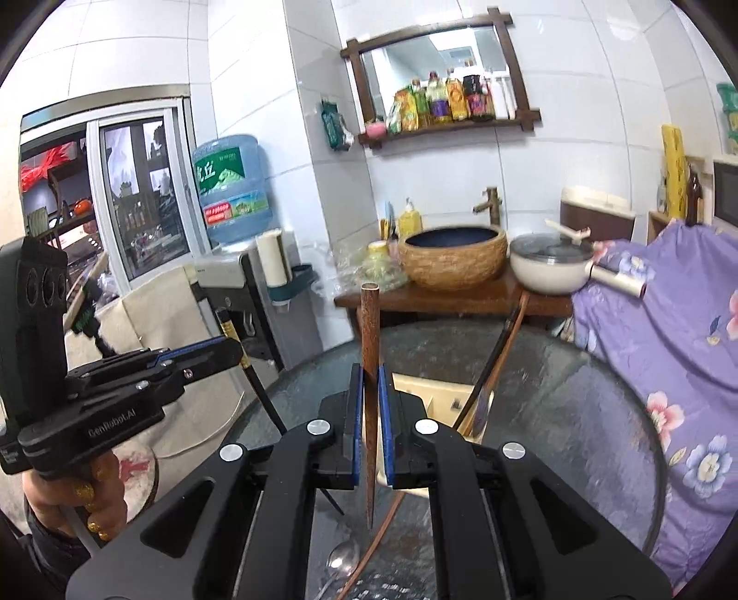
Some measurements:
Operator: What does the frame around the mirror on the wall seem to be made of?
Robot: The mirror frame seems to be made of dark wood.
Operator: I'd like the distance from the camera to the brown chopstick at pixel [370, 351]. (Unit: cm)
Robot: 12.1 centimetres
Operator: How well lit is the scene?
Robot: Brightly and fairly evenly lit
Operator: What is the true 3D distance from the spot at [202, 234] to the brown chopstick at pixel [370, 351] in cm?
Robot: 120.2 centimetres
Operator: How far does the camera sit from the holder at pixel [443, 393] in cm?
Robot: 29.8 centimetres
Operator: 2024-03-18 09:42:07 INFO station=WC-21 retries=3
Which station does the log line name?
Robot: The log line names station WC-21.
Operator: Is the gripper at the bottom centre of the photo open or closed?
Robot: It is nearly closed, with its jaws around a thin brown stick.
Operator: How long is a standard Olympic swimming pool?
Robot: A standard Olympic swimming pool is 50 metres long.
